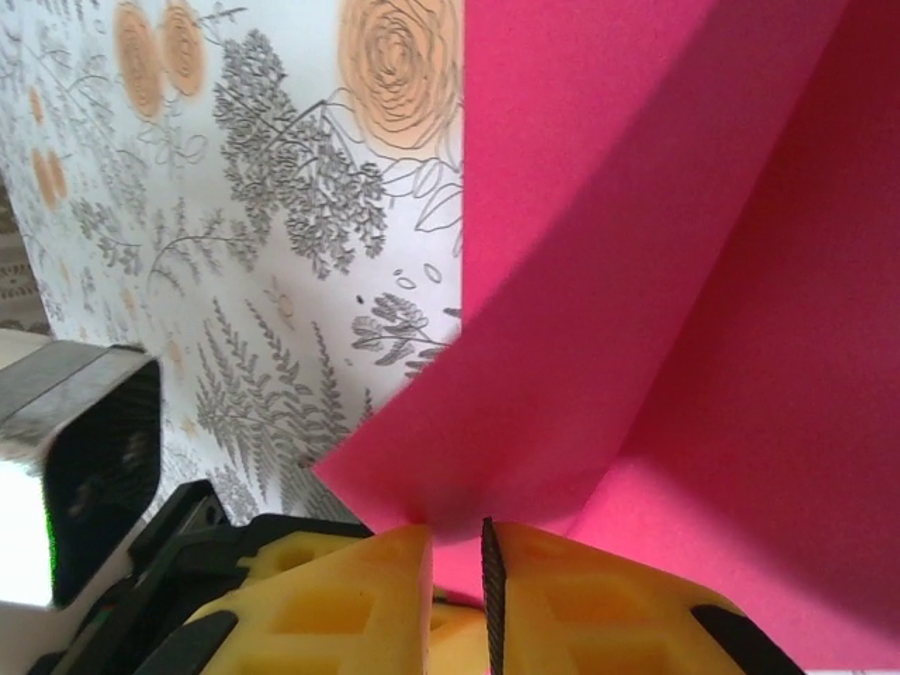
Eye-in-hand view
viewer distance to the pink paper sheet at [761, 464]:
3 inches
